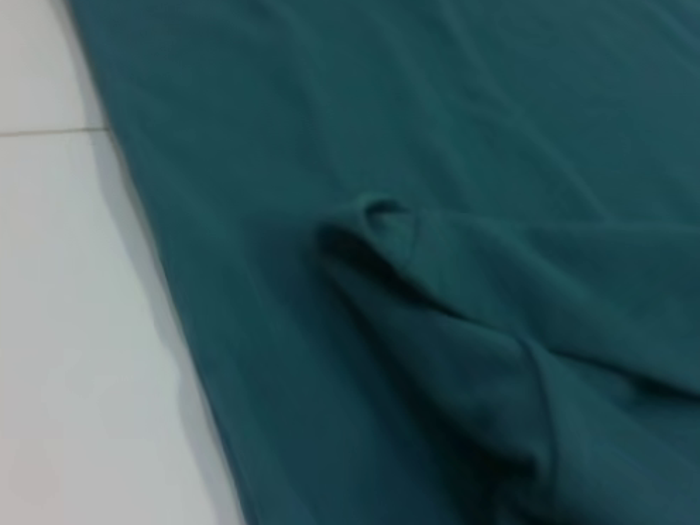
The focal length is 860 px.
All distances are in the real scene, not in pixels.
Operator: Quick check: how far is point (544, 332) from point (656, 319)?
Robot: The distance is about 1.8 inches.
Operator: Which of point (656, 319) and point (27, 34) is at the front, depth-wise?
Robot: That's point (656, 319).
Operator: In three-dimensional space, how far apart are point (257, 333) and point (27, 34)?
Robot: Straight line: 7.0 inches.
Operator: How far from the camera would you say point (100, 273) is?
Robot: That's 10.6 inches.
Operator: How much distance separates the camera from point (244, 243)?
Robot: The depth is 11.3 inches.
